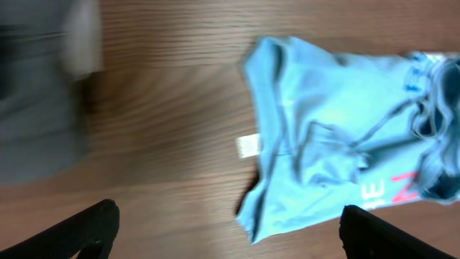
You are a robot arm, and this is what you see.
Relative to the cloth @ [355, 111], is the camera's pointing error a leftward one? Yes.
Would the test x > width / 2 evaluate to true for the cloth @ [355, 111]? Yes.
